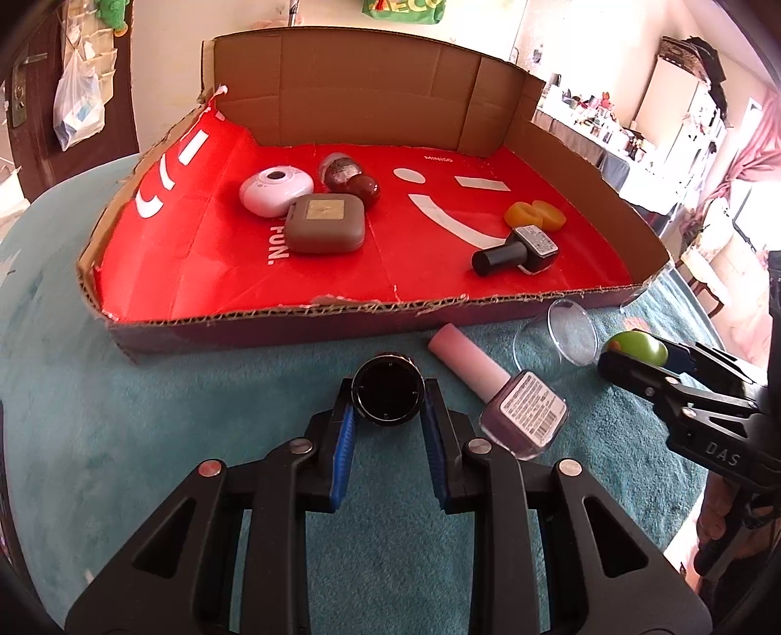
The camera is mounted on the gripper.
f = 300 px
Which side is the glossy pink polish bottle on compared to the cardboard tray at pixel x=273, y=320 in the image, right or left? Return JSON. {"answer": "right"}
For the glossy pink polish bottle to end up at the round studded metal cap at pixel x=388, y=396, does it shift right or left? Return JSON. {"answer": "left"}
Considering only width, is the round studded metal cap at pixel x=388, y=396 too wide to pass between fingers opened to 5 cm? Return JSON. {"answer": false}
